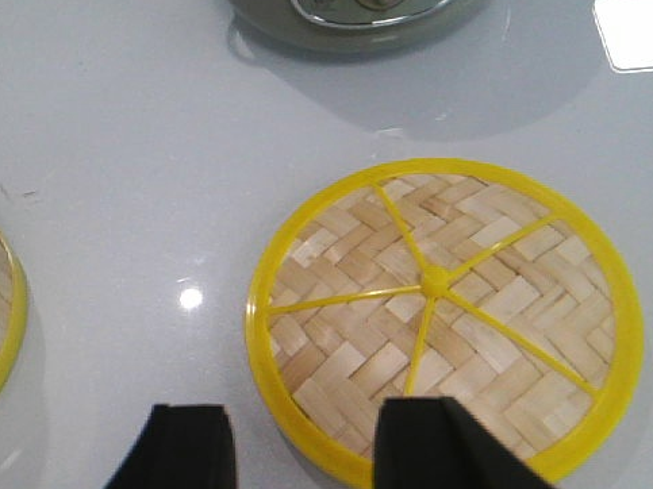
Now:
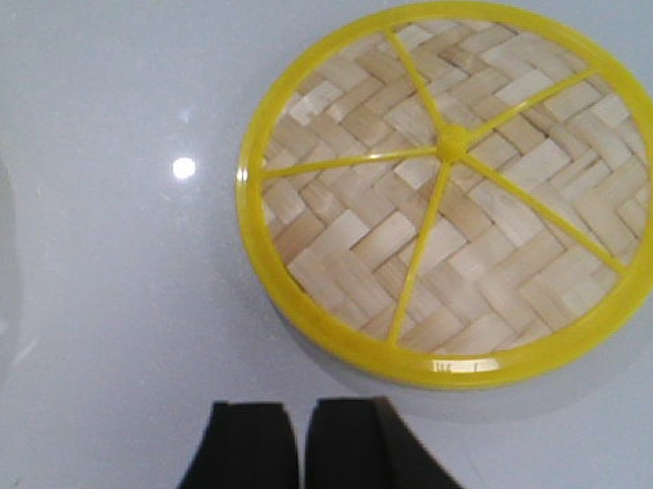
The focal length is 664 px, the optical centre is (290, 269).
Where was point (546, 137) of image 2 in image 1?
[517, 274]
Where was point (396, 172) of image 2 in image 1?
[387, 307]
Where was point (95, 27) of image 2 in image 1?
[120, 185]
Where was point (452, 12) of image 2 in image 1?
[429, 168]
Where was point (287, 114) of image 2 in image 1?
[290, 257]
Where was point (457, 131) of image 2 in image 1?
[438, 271]
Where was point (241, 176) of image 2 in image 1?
[249, 312]
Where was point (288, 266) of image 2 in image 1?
[293, 395]
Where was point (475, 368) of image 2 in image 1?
hidden
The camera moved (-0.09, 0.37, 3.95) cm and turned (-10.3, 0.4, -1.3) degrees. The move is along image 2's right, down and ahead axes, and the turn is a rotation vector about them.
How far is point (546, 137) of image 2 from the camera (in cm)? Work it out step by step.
Match in image 1: (517, 274)
Lens distortion: small
Without the rotation = (517, 274) rotated by (10.3, -0.4, 1.3) degrees = (516, 159)
Shift in x = 516 - 546 = -30 px
Pixels from centre = 516 - 290 = 226 px
Depth = (focal length * move right - pixels from centre * move ahead) / shift = (664 * (-0.09) - 226 * 3.95) / (-30) = (-59.76 - 892.7) / (-30) = -952.46 / (-30) = 31.7 cm
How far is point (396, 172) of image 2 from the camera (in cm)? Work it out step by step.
Match in image 1: (387, 307)
Lens distortion: small
Without the rotation = (387, 307) rotated by (10.3, -0.4, 1.3) degrees = (383, 189)
Shift in y = 189 - 172 = 17 px
Pixels from centre = 189 - 269 = -80 px
Depth = (focal length * move down - pixels from centre * move ahead) / shift = (664 * 0.37 - (-80) * 3.95) / 17 = (245.68 - (-316)) / 17 = 561.68 / 17 = 33.0 cm
